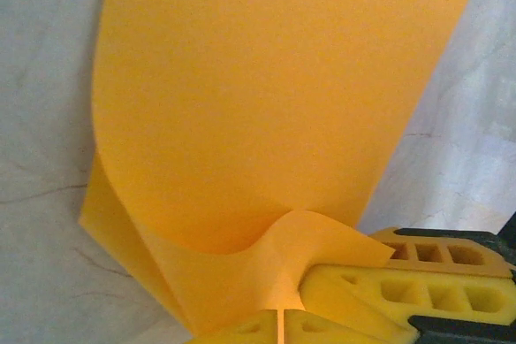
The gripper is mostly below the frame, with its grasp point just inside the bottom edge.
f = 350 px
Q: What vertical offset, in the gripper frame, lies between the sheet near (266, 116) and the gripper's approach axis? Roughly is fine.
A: Just 5 cm up.
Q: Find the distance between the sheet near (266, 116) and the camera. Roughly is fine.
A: 8 cm or so.
